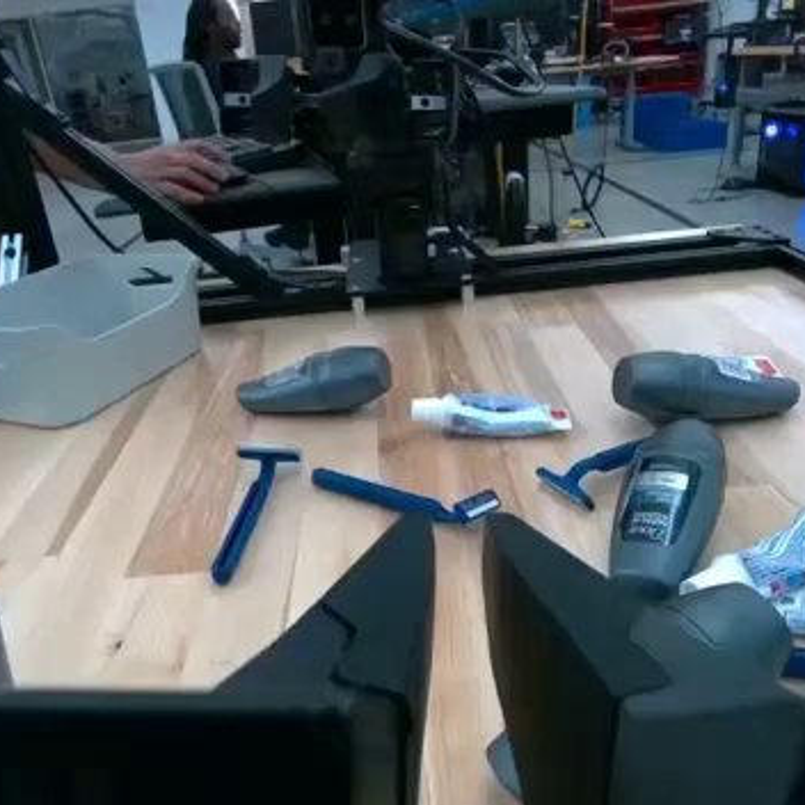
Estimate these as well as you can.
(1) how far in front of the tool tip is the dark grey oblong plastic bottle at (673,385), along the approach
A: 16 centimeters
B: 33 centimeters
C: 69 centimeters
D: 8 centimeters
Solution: B
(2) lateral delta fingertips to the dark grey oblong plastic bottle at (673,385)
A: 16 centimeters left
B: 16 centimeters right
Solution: B
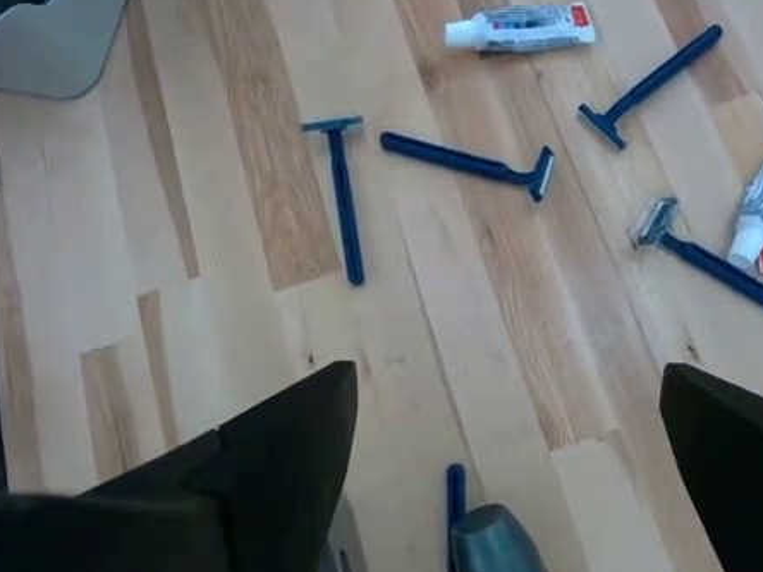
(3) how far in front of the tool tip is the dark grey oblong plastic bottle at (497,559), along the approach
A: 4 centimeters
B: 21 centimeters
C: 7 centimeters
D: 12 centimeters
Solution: D
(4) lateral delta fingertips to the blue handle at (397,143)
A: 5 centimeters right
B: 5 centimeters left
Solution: B
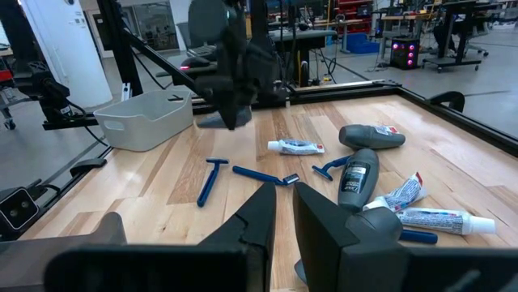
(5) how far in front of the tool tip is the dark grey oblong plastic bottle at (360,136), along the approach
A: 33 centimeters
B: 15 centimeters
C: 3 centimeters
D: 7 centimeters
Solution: A
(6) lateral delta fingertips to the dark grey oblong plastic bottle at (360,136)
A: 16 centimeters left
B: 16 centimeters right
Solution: B
